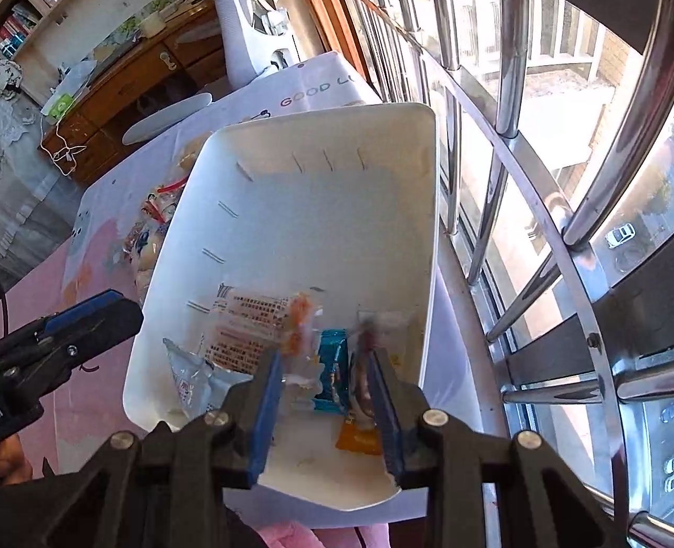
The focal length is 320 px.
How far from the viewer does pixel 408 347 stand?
243mm

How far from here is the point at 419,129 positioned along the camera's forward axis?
0.27m

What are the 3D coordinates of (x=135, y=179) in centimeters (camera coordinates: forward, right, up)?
(51.0, -38.5, 18.3)

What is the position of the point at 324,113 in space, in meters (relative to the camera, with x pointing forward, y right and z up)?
(0.282, -0.011, 0.154)

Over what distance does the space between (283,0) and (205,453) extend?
104.9cm

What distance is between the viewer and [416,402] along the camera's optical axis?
8.7 centimetres

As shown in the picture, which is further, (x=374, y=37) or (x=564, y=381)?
(x=374, y=37)

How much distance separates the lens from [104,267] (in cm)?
44.5

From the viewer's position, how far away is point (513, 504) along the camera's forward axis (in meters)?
0.05

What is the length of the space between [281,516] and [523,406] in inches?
18.25

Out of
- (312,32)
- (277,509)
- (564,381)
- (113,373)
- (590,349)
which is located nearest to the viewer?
(590,349)

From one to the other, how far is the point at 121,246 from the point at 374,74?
805 millimetres

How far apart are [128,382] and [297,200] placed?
0.26 m

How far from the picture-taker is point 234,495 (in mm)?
257

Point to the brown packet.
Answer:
(360, 374)

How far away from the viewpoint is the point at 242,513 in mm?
247

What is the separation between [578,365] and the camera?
24.4 centimetres

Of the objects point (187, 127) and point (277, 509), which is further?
point (187, 127)
